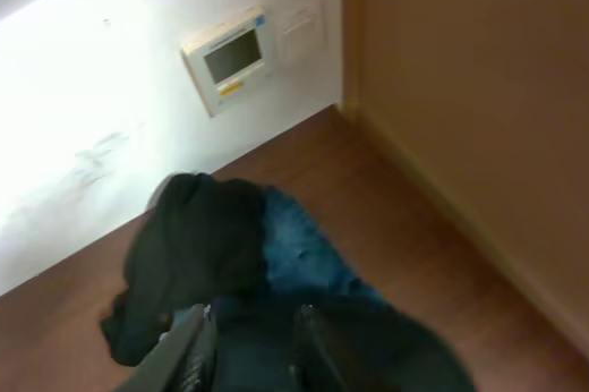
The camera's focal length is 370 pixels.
Prompt: Would you need to slide right to line up with the black garment seen at (194,263)? Write 1 for yes and 0 for no.
Response: 0

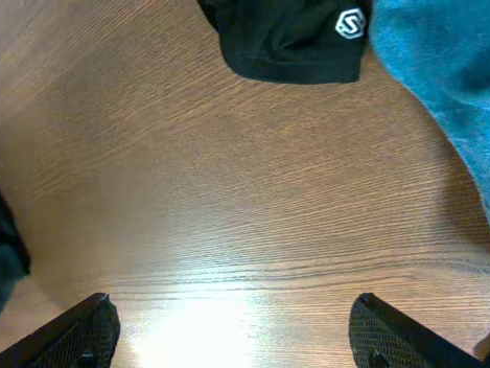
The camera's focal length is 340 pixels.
Prompt: Would you need to slide right to line up with the black garment seen at (292,40)? Write 1 for yes and 0 for no.
Response: 1

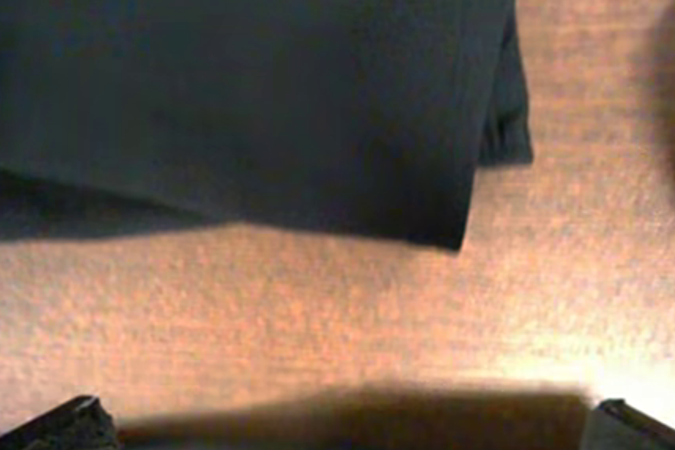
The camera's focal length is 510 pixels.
Prompt: Would you need to slide right to line up with the black cloth seen at (96,95)? Write 1 for yes and 0 for no.
Response: 0

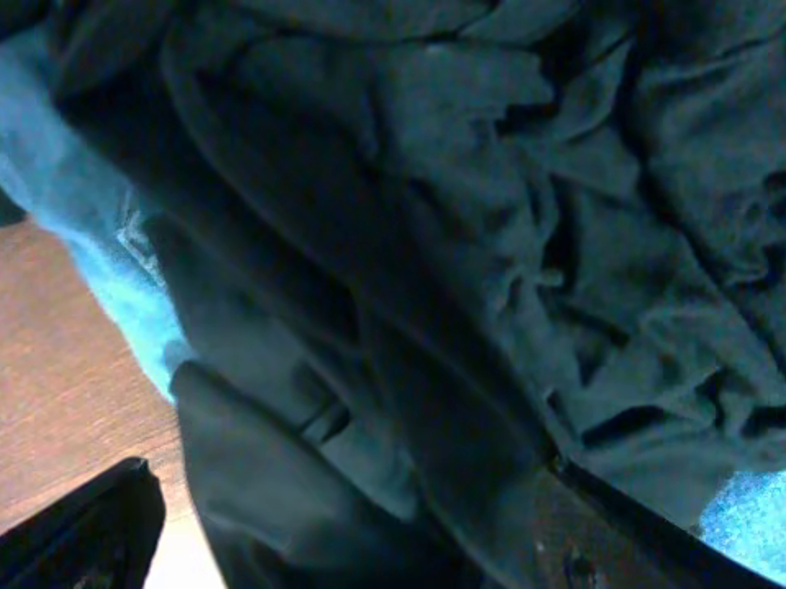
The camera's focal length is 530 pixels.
Prompt: Would you need to slide right to line up with the dark fabric seen at (506,231)? Write 1 for yes and 0 for no.
Response: 1

